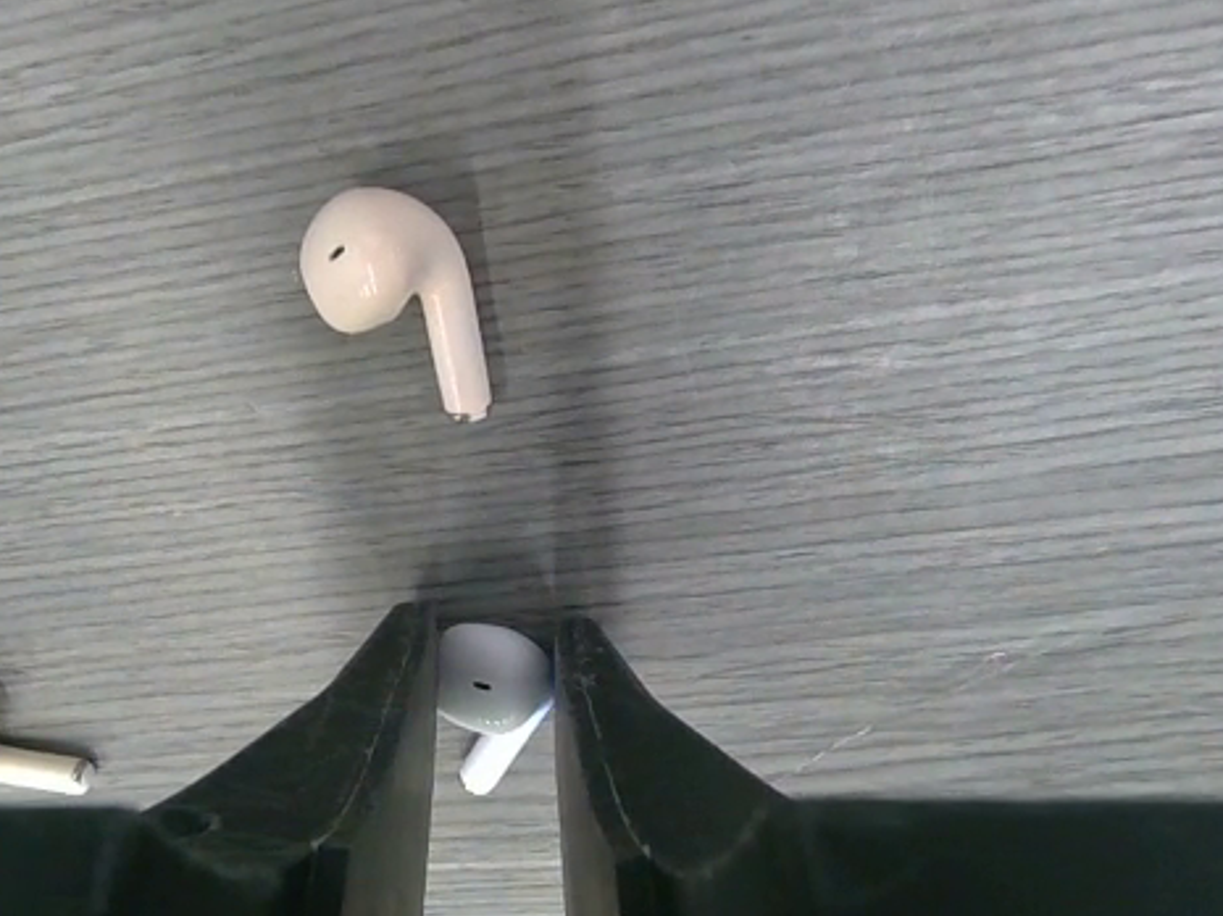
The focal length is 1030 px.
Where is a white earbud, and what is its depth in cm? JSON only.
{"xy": [377, 246], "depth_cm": 11.4}
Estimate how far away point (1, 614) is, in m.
0.157
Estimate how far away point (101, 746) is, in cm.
16.8
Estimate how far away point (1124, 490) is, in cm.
13.2
